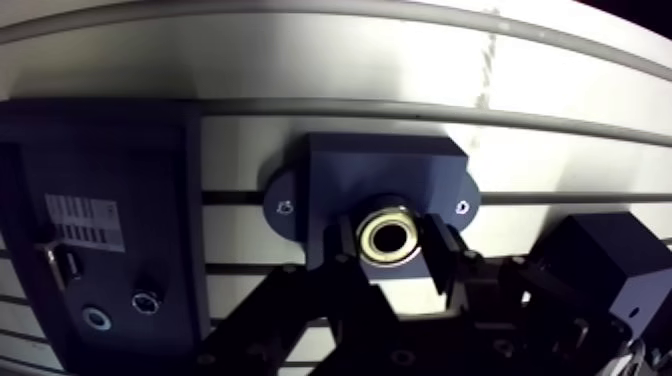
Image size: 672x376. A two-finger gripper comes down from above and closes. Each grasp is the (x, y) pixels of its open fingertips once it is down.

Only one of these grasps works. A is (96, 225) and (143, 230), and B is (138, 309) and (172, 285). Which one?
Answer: B

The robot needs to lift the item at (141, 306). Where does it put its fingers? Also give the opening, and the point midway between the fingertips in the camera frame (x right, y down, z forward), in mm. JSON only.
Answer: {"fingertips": [[120, 280], [179, 305]], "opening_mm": 42, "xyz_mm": [-108, 64, 219]}

